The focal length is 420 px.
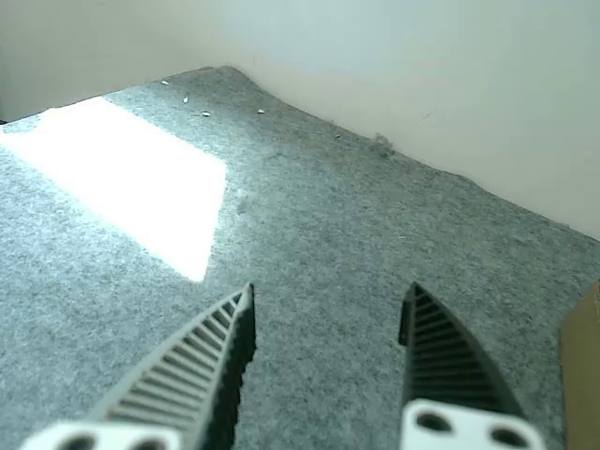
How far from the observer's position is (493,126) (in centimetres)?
44.7

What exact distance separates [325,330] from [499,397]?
206 mm

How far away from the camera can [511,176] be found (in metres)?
0.47

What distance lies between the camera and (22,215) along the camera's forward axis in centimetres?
31.2

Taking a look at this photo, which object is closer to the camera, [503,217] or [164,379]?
[164,379]

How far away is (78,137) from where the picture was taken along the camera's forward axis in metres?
0.39

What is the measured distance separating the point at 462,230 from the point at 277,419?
0.841 feet

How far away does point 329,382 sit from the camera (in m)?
0.26

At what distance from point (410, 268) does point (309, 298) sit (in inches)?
3.79

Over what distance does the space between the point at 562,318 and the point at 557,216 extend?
172 millimetres

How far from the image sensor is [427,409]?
8.4 cm

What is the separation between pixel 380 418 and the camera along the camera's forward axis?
0.25m

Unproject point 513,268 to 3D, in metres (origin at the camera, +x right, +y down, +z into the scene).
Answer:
(0.187, 0.035, 0.373)

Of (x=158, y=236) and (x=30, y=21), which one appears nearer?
(x=158, y=236)

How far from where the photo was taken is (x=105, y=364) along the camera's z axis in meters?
0.24

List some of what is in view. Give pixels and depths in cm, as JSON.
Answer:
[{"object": "pale wall", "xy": [422, 84], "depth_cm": 46.5}]

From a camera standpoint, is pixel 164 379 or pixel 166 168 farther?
pixel 166 168

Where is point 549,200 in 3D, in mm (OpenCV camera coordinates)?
(270, -31, 460)
